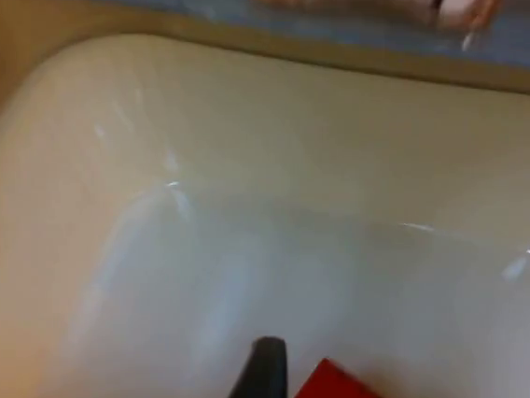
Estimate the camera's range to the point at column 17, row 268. 308 millimetres.
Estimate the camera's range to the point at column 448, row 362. 326 millimetres.
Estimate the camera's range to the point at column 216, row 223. 384 millimetres.
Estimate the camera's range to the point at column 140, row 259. 372 millimetres.
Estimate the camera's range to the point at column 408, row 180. 352 millimetres.
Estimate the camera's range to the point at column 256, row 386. 92 millimetres.
